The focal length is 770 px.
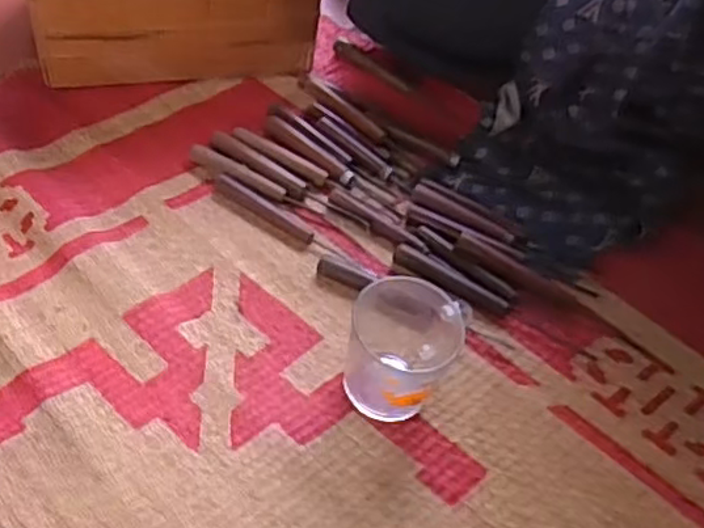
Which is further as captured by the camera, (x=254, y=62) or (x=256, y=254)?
(x=254, y=62)

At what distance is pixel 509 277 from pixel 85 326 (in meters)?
0.40

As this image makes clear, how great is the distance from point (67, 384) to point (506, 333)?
15.73 inches

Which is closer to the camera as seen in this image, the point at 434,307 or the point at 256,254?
the point at 434,307

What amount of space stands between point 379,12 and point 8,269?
18.81 inches

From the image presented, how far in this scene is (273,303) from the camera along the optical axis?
0.73 meters

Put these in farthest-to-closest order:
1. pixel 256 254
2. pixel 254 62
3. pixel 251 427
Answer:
pixel 254 62
pixel 256 254
pixel 251 427

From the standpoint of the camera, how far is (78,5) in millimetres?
758

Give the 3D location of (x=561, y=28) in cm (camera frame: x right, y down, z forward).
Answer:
(19.7, -22.9, 78.7)

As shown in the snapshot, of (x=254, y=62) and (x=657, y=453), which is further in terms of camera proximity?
(x=254, y=62)

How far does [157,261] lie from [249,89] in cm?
25.6

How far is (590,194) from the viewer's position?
32.01 inches

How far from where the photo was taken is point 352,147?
840mm

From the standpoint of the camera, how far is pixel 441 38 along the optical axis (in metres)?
0.84

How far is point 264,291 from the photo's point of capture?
2.412 feet

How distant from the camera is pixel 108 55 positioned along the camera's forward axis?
0.82 meters

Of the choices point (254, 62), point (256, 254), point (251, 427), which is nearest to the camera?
point (251, 427)

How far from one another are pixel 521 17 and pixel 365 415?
42.7cm

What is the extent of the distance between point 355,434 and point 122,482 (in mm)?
198

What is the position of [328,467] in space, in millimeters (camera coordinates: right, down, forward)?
(-22, 166, 641)

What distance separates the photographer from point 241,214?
78.4 centimetres

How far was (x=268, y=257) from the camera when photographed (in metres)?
0.76

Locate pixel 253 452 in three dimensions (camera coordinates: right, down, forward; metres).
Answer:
(-0.083, 0.156, 0.637)
